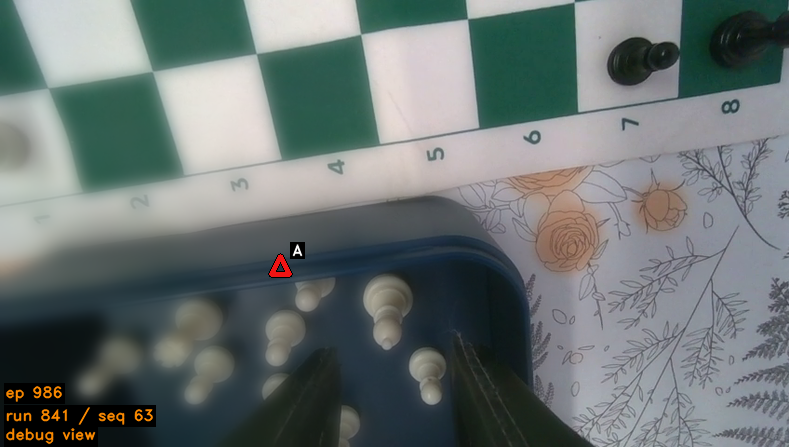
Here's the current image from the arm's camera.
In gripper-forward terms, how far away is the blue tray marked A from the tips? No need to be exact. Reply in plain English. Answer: About 18 mm, forward only.
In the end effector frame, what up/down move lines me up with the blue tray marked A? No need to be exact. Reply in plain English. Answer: Looks like 18 mm up.
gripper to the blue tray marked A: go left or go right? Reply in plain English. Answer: Left, as far as I can tell.
